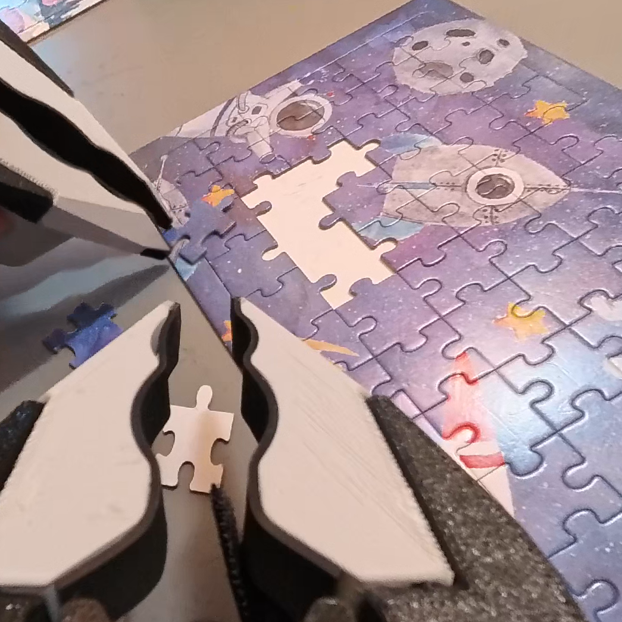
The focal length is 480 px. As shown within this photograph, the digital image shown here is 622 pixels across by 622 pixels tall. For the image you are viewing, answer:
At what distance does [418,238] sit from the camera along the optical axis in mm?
224

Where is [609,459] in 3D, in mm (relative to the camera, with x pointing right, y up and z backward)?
(91, -49, -172)

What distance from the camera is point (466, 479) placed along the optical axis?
8.3cm

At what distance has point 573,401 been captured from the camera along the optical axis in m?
0.183

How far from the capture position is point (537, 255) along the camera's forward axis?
21.6 cm

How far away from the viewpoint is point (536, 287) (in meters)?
0.208

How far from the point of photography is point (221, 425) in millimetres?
179

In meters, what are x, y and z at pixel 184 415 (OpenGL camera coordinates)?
(-0.051, -0.042, -0.181)

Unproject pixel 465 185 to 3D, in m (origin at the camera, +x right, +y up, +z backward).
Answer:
(0.064, 0.054, -0.238)

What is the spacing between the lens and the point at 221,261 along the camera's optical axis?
0.729 feet

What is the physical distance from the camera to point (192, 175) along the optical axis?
9.99 inches

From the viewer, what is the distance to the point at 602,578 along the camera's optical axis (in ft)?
0.502
